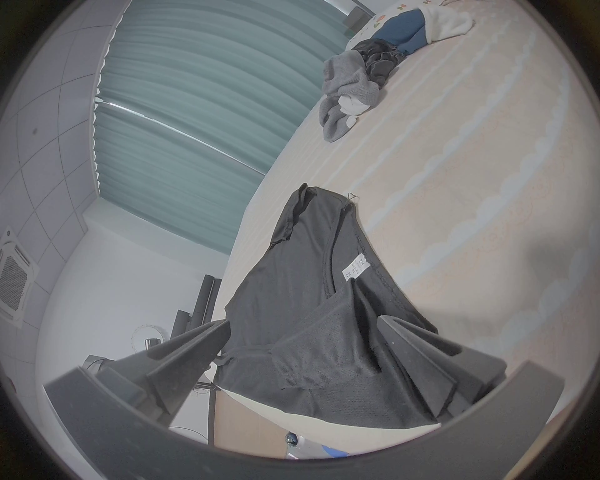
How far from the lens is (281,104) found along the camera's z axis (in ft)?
3.858

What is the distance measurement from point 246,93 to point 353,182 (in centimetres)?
155.4

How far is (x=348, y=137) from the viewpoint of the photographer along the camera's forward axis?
30.8 cm

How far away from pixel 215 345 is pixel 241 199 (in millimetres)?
2015

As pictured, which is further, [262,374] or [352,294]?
[262,374]

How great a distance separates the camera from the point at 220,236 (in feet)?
7.770

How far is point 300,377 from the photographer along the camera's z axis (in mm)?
142

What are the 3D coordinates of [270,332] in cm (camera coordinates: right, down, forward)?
(-5.0, 15.8, 25.4)

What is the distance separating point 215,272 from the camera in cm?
241.5

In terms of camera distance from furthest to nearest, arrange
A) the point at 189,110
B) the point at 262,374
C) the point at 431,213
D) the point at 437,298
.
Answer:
the point at 189,110, the point at 262,374, the point at 431,213, the point at 437,298

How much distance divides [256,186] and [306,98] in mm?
1041

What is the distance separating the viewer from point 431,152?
13.2 centimetres

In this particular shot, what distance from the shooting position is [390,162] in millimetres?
183

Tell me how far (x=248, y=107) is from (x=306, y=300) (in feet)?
5.422

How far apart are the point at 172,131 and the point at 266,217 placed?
1.644 m

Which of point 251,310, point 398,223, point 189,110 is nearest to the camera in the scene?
point 398,223

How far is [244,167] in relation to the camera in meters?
1.594

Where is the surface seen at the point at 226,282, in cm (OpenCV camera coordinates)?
(-44.6, 25.4, 91.5)

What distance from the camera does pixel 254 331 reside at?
0.306 meters

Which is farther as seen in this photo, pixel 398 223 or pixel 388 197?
pixel 388 197

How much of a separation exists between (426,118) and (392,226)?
0.522 feet

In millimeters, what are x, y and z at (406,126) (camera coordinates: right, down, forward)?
(150, -159, 172)

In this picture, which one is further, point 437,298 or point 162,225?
point 162,225
